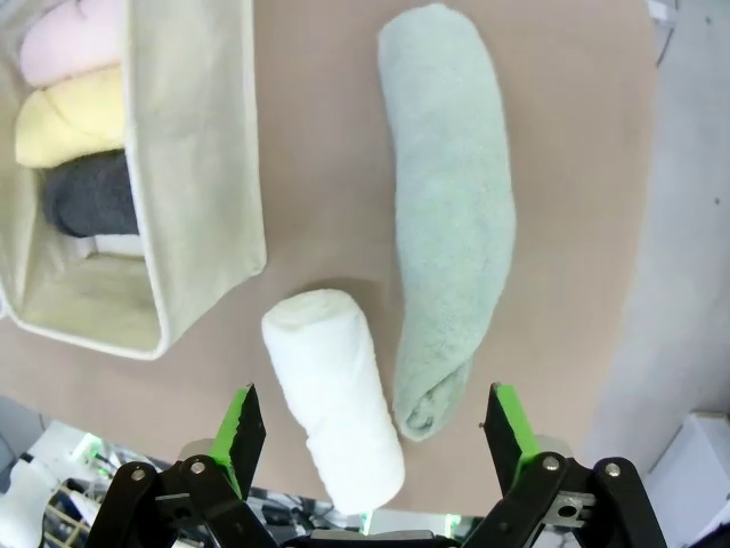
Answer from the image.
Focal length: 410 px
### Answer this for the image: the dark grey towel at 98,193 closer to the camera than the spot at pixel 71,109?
no

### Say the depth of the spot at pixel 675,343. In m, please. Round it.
Roughly 1.25 meters from the viewpoint.

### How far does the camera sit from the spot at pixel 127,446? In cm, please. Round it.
The depth is 56 centimeters.

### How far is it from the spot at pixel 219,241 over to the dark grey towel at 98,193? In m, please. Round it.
Roughly 0.13 meters.

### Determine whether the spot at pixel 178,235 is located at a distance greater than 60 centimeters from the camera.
no

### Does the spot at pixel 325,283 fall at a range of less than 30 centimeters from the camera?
no

